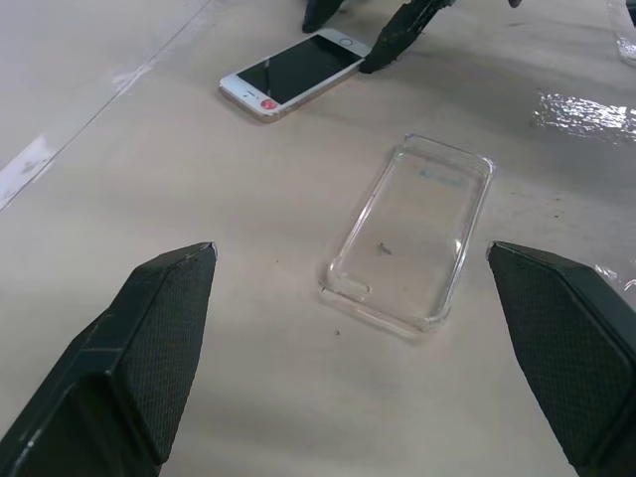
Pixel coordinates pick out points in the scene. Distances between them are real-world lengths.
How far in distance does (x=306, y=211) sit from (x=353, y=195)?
0.029 meters

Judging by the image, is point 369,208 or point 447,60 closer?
point 369,208

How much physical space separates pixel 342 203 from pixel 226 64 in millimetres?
164

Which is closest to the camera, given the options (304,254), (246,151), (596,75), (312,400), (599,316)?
(599,316)

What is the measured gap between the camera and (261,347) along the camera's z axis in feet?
0.550

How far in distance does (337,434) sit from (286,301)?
6.1 centimetres

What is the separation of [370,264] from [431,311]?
37 millimetres

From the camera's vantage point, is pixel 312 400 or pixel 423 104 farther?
pixel 423 104

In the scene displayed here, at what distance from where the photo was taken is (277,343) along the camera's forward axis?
170 mm

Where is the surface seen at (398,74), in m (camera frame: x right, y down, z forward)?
(0.061, -0.126, 0.296)

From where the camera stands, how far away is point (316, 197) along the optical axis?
0.729ft

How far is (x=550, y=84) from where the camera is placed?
11.52 inches

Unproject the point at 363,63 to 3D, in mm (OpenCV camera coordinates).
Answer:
(34, -133, 293)

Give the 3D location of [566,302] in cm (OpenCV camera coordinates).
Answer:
(4.4, 1.1, 6.9)

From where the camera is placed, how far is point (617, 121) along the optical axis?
0.269 m

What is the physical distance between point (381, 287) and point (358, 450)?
0.072 m

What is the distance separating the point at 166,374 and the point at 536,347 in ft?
0.237

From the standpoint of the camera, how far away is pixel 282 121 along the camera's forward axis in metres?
0.260

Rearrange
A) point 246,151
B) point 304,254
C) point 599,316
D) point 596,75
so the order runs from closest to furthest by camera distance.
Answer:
1. point 599,316
2. point 304,254
3. point 246,151
4. point 596,75

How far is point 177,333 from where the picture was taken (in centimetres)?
7.5

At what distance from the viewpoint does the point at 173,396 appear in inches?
2.85

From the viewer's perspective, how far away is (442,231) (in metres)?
0.209

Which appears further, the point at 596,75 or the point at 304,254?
the point at 596,75
